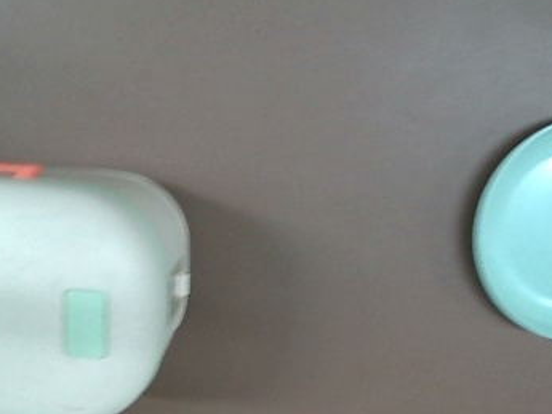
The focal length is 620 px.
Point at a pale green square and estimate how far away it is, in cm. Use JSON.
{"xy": [87, 325], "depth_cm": 38.1}
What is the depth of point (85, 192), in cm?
37.9
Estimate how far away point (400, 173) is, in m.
0.537
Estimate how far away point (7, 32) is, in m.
0.511
